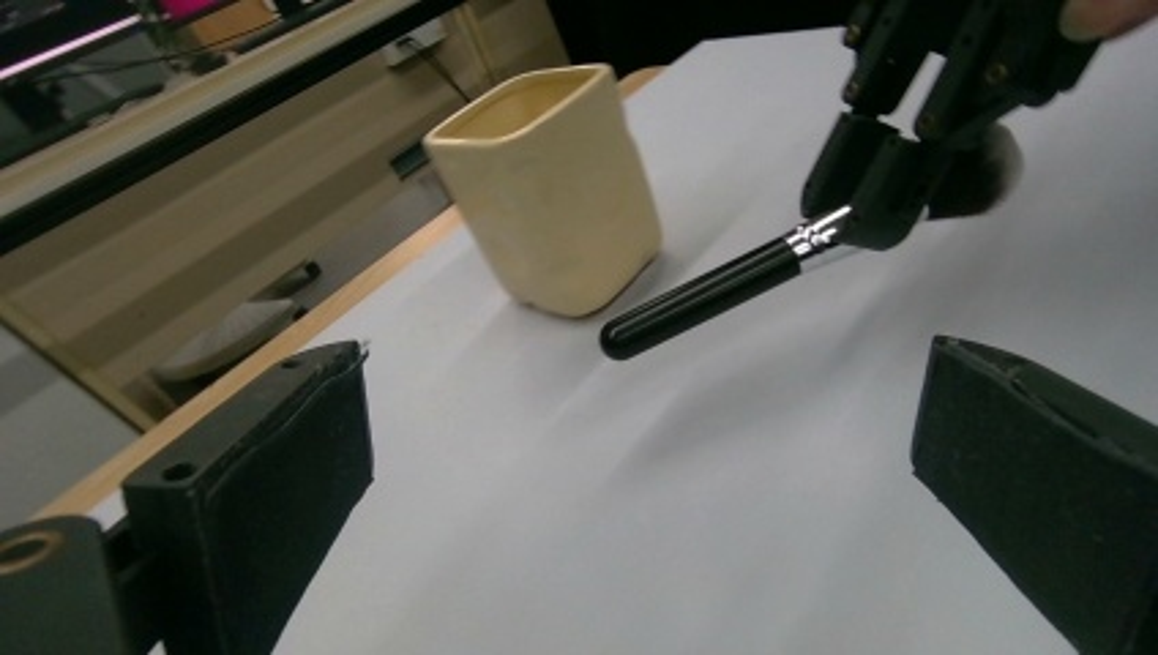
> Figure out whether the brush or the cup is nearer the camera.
The brush
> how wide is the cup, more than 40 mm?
Yes
